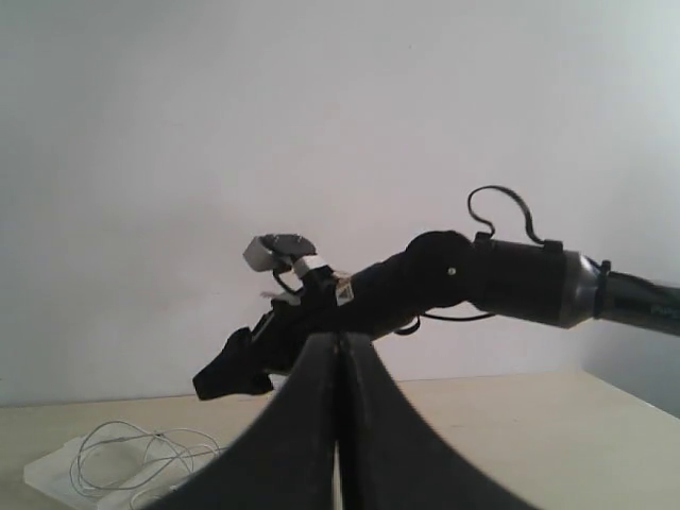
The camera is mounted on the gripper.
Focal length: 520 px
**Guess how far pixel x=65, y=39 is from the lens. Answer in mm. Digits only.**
588

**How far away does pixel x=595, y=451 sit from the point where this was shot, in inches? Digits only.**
29.6

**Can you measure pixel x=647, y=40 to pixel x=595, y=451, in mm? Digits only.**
673

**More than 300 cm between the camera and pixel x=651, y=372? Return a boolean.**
false

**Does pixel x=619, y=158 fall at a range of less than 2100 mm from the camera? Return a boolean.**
true

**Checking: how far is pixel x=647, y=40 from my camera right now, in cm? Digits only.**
89.8

